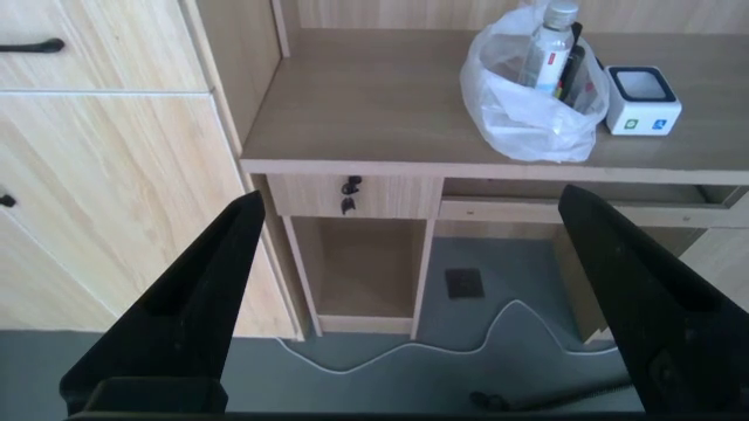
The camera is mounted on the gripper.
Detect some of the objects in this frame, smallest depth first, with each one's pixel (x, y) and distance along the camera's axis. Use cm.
1. light wooden cabinet: [129, 45]; 46.5 cm
2. clear plastic bottle: [551, 43]; 53.4 cm
3. white plastic bag: [520, 122]; 54.8 cm
4. white square device: [641, 102]; 60.7 cm
5. light wooden cabinet: [38, 291]; 87.7 cm

